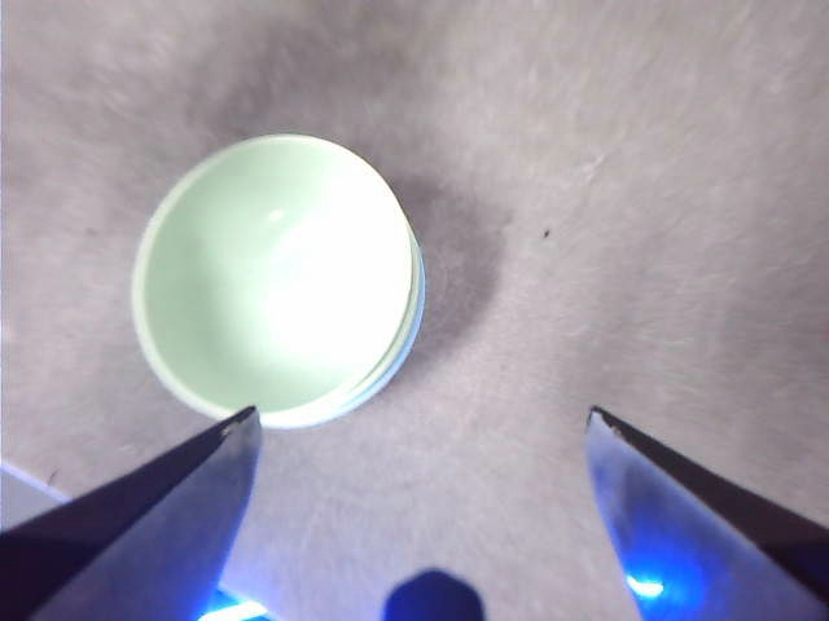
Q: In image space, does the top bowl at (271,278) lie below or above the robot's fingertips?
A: above
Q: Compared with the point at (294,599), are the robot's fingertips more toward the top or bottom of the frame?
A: top
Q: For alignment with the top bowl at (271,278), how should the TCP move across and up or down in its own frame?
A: left by 3.6 in, then down by 1.5 in
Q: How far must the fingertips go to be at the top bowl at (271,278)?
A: 9.4 in
